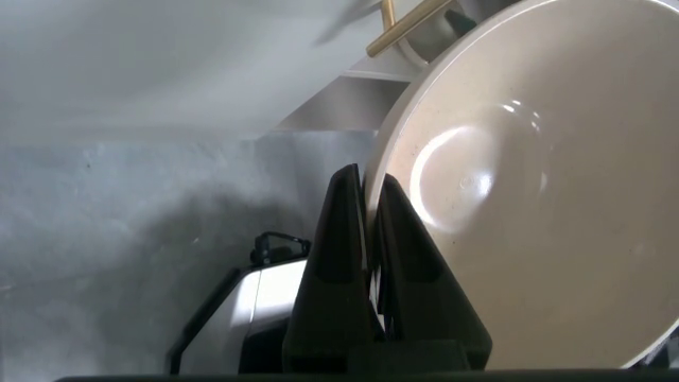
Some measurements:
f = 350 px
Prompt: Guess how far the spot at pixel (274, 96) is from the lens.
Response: 40.4 cm.

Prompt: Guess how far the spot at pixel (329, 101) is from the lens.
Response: 72.7 cm.

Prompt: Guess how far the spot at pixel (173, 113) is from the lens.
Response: 40.4 cm.

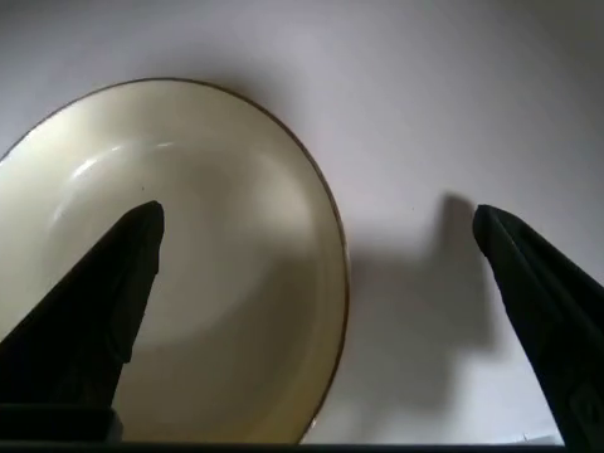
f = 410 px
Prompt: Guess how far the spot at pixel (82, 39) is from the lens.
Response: 20.3 cm.

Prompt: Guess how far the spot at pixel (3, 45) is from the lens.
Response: 21.2 cm.

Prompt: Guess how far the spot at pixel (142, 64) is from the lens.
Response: 19.2 cm.

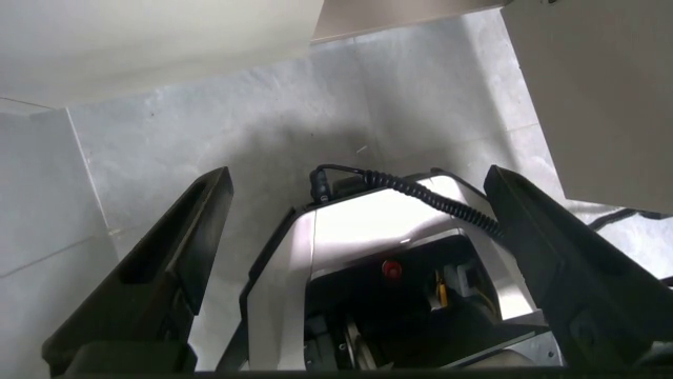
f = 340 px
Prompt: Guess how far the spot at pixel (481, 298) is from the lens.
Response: 52.2 cm.

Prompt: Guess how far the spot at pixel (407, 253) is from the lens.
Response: 49.8 cm.

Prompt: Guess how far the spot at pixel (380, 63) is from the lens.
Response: 68.0 cm.

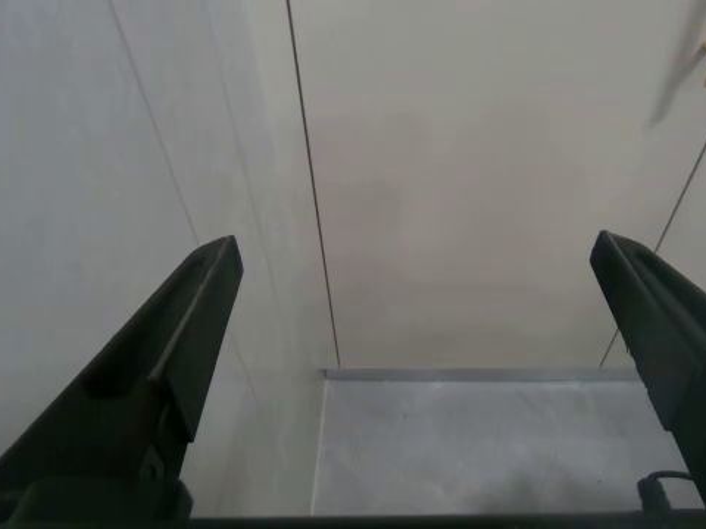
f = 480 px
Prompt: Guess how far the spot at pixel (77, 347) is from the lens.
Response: 17.6 cm.

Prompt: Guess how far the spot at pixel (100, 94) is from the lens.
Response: 18.4 cm.

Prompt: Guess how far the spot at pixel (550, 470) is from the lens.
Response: 69.6 cm.

